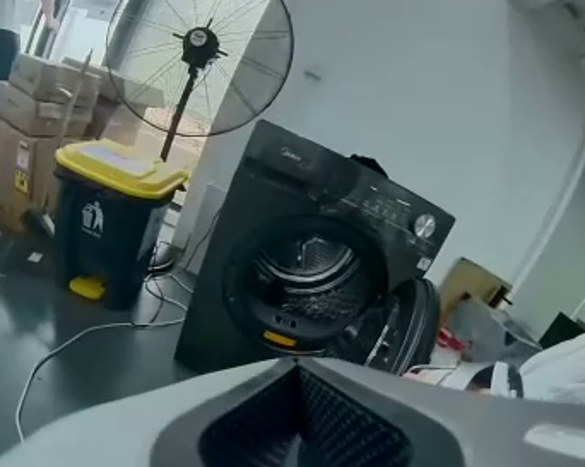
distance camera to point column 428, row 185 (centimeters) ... 141.6
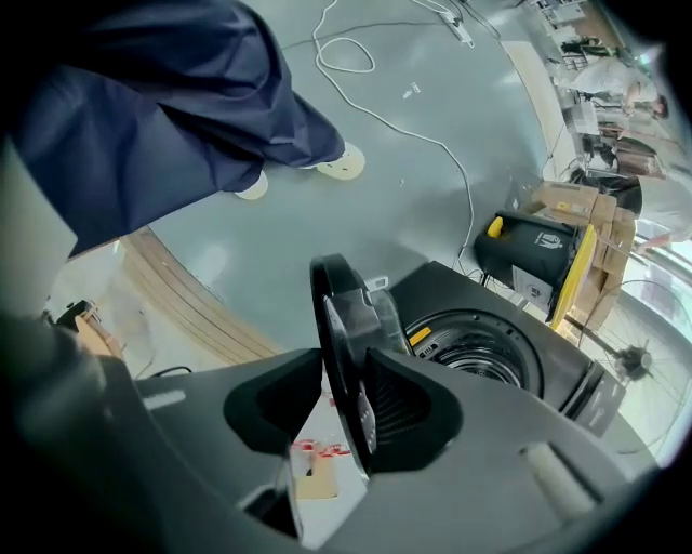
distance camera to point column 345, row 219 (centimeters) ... 60.1
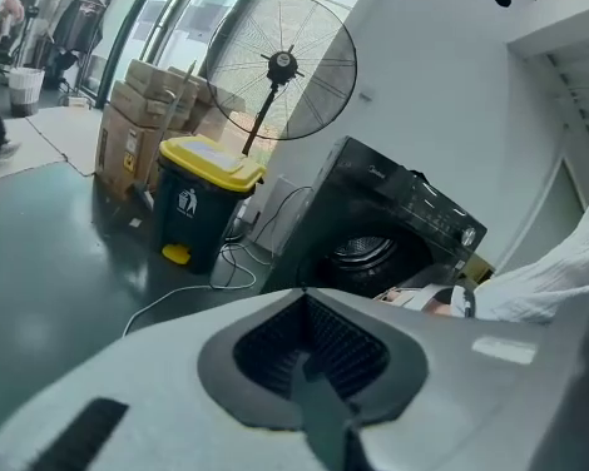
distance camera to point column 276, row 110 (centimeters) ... 96.3
